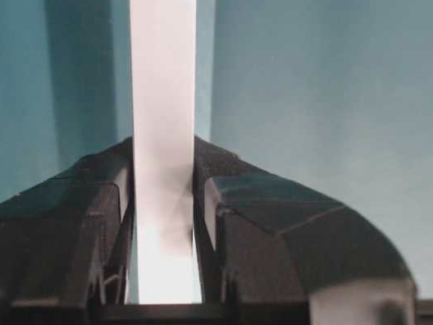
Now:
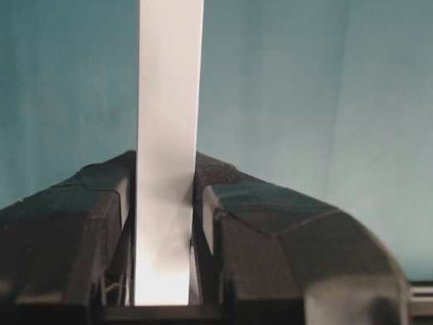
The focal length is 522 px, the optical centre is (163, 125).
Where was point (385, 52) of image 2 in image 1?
out of view
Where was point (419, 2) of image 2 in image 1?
out of view
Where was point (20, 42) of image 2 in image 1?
out of view
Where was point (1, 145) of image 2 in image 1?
out of view
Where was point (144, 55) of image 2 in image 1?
moved
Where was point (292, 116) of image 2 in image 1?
out of view
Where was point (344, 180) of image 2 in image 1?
out of view
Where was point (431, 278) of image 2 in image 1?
out of view
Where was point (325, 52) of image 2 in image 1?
out of view
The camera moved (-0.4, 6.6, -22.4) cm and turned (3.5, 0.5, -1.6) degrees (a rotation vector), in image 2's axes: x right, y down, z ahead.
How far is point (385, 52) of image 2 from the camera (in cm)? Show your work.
Match in image 1: out of view, so can't triangulate
Depth by eye ~ 39.5 cm
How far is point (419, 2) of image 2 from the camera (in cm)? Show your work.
Match in image 1: out of view, so can't triangulate
Depth by eye ~ 38.5 cm
